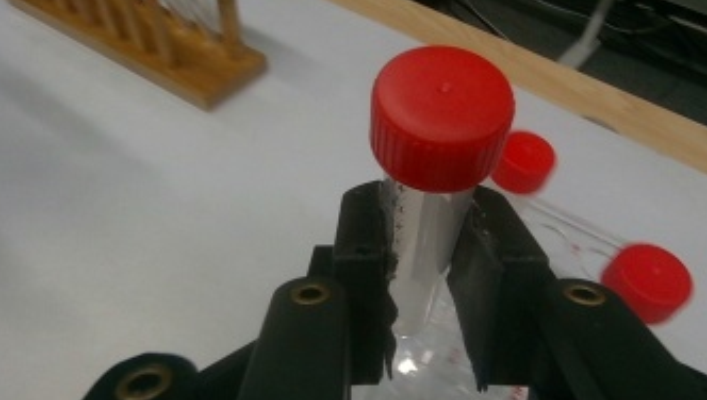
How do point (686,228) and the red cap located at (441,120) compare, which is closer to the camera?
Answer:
The red cap located at (441,120)
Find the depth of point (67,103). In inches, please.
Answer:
13.4 in
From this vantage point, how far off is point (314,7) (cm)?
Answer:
45.0 cm
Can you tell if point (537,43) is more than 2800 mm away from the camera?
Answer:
No
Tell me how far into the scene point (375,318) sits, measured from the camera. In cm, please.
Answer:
7.7 cm
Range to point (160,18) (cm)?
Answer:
31.9 cm
